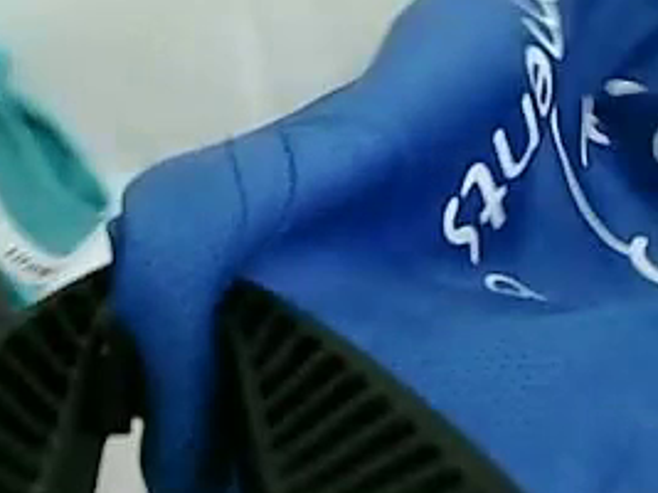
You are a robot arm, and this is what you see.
Q1. Where along the depth axis is pixel (343, 481), counting from the camera?
A1. about 3.8 inches

Q2. Pixel (331, 70): more than 20 inches from the lens or not?
A2. no

Q3. I need to know which of pixel (126, 370) and pixel (85, 117) is farther from the camera.
A3. pixel (85, 117)

Q4. How far do you reckon pixel (343, 481) is from pixel (85, 117)?
A4. about 8.4 inches

